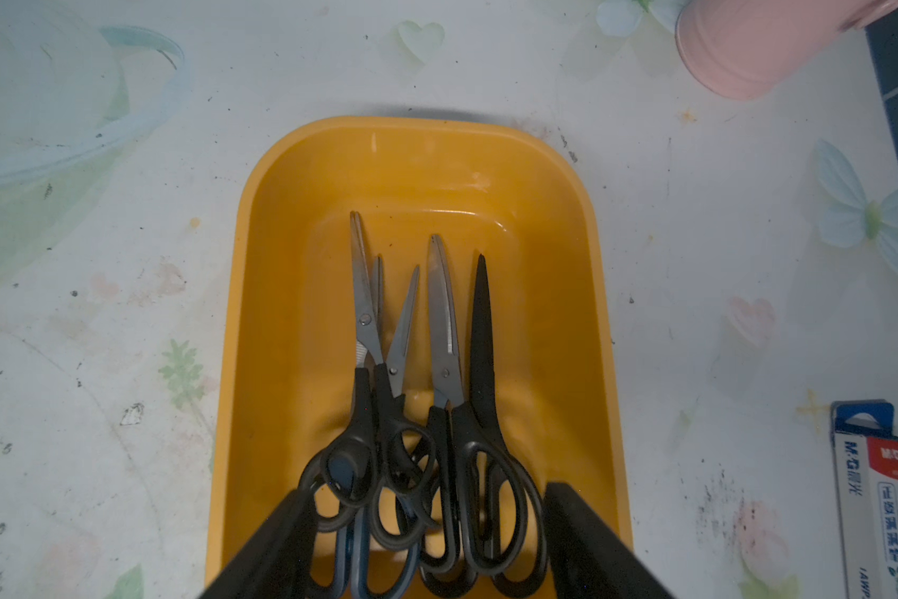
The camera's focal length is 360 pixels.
Hand cam up/down from the gripper's centerline for the storage box near (419, 126): Up.
the storage box near (419, 126) range from camera: 18.0 cm.
fingertips → the stored scissors near (437, 325): 12.4 cm.
